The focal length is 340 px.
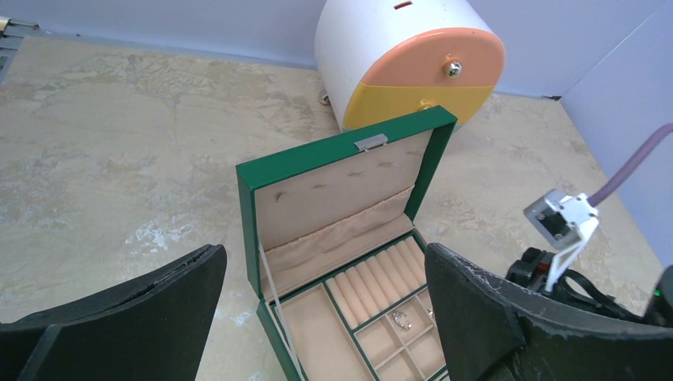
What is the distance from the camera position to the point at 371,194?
0.39 metres

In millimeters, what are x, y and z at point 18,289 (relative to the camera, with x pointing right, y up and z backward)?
(-343, -101, -359)

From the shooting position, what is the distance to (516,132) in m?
0.74

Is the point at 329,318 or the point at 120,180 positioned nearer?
the point at 329,318

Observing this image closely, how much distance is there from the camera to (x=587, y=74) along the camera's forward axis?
0.82 m

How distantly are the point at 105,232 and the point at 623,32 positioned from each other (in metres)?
1.03

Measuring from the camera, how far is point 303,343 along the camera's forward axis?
1.215ft

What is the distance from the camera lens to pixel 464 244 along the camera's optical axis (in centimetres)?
54.9

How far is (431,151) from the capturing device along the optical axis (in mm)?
392

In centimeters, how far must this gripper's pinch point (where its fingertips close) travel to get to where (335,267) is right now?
26.2

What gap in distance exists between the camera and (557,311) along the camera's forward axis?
75 mm

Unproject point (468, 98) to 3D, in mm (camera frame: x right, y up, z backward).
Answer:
(182, 138, -488)

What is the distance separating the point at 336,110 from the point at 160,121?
26.8 cm

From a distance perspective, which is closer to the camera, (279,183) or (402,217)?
(279,183)

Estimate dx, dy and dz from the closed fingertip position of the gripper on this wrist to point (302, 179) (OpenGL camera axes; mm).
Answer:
(-26, 37, -153)

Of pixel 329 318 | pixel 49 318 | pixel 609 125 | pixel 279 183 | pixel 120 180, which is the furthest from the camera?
pixel 609 125

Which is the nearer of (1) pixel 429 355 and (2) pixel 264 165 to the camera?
(2) pixel 264 165

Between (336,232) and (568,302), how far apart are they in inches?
8.91

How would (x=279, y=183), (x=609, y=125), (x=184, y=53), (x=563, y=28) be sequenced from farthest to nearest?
(x=609, y=125)
(x=563, y=28)
(x=184, y=53)
(x=279, y=183)

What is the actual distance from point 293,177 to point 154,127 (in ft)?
1.08

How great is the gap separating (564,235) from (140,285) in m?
0.28

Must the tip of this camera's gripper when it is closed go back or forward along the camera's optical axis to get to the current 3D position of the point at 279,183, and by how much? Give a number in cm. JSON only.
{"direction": "forward", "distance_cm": 14.0}

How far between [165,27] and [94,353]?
65.7 centimetres

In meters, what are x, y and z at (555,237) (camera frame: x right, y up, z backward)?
(0.168, -0.034, -0.266)

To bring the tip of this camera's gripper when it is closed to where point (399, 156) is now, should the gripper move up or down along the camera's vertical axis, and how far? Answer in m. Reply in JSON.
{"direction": "up", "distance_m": 0.065}

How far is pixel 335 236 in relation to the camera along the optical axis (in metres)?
0.39

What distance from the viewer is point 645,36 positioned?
71.1 centimetres
